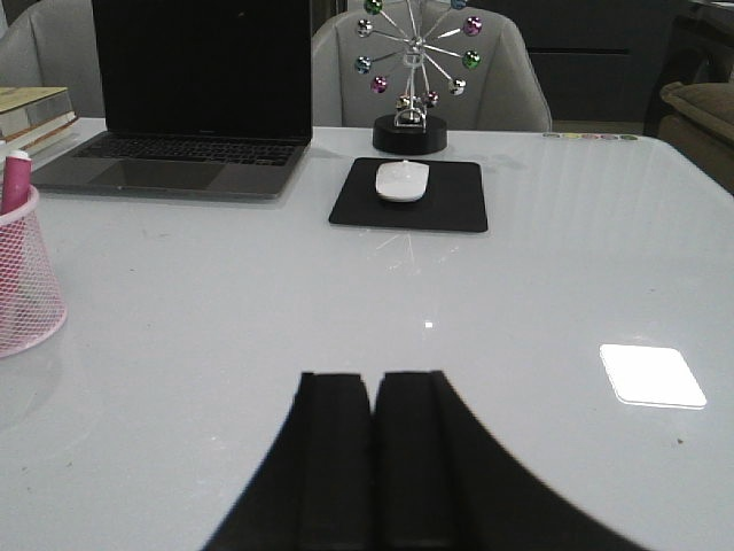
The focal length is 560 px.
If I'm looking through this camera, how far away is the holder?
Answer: roughly 0.389 meters
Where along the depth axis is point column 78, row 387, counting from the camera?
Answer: roughly 0.368 meters
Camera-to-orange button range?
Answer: no orange button in this image
